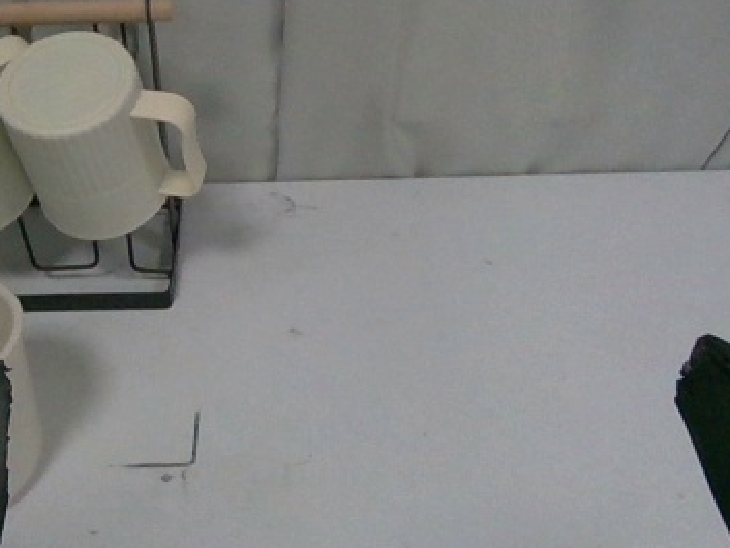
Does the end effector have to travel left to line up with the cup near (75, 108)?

Yes.

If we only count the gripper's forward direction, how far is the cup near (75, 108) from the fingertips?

300 millimetres.

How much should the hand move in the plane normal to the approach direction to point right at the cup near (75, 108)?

Left 94 millimetres, down 106 millimetres.

